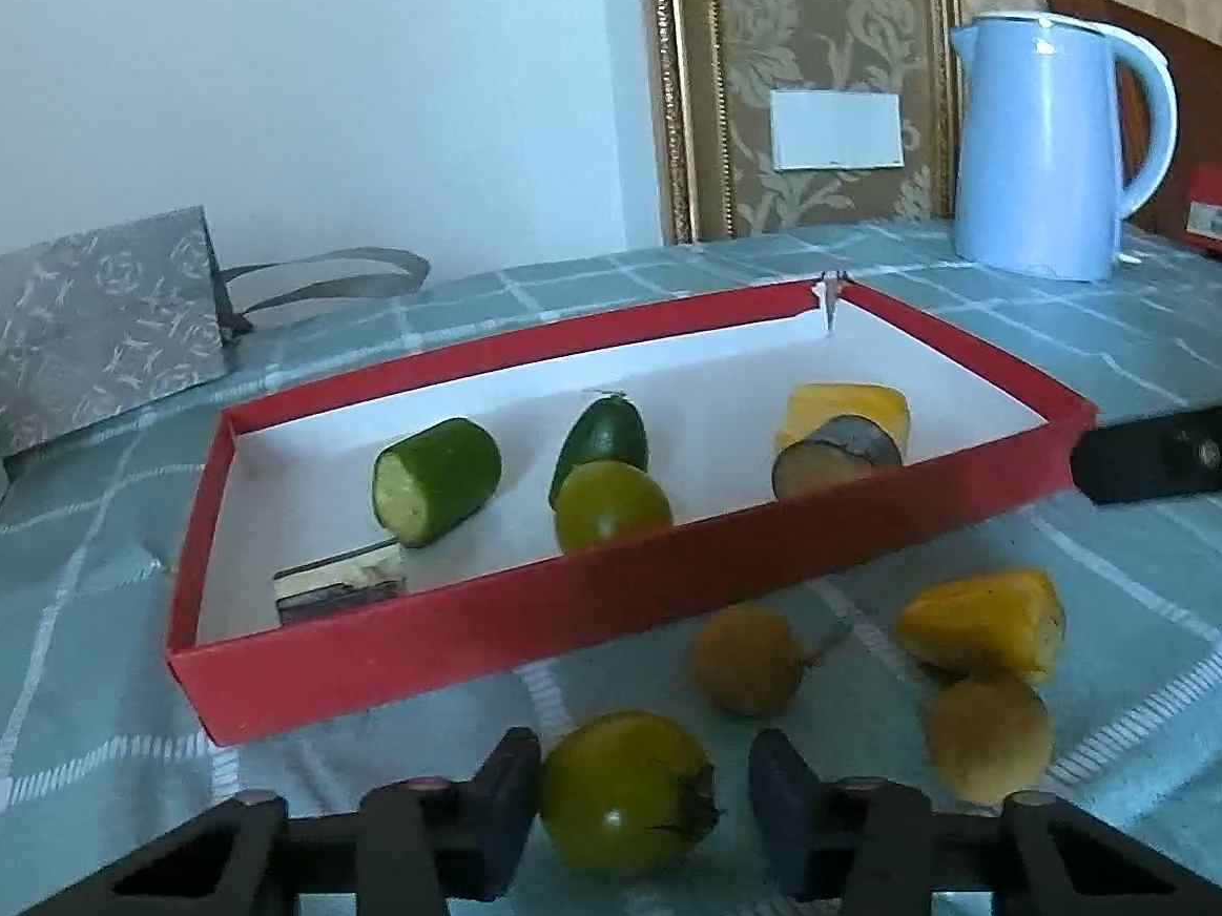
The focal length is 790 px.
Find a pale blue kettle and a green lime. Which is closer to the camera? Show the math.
Pale blue kettle: pixel (1047, 198), depth ≈ 53.9 cm
Green lime: pixel (608, 501), depth ≈ 22.4 cm
Comparison: 22.4 < 53.9
Answer: green lime
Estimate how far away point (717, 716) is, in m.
0.193
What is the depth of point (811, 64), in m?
0.709
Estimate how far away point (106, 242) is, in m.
0.378
